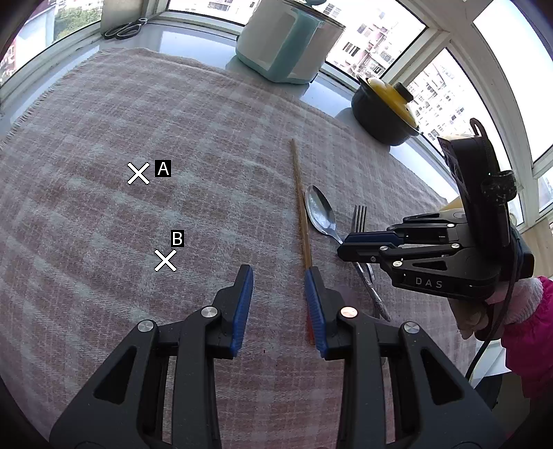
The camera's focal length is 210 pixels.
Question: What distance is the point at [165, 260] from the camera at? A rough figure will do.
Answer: 133 millimeters or so.

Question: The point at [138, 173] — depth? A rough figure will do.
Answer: It's roughly 148 millimeters from the lens.

